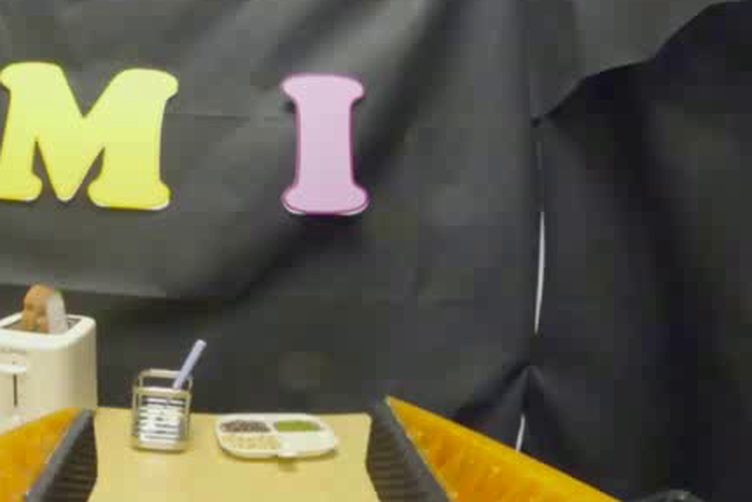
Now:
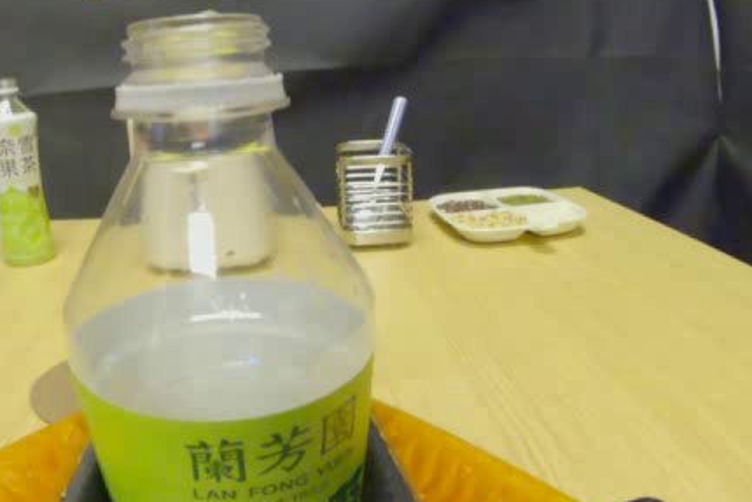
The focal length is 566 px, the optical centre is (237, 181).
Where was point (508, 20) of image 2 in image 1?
[339, 263]
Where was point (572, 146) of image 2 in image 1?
[379, 374]
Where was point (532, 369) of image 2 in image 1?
out of view
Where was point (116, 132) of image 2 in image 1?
out of view
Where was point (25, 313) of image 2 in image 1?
out of view
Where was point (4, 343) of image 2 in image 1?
out of view
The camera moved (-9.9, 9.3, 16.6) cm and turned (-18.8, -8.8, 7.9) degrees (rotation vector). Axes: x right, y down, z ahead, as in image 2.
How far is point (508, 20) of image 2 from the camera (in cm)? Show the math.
Match in image 1: (339, 263)
Lens distortion: too large to triangulate
Estimated depth ≈ 73.8 cm
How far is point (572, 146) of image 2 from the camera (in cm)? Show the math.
Match in image 1: (379, 374)
Lens distortion: too large to triangulate
Estimated depth ≈ 75.7 cm
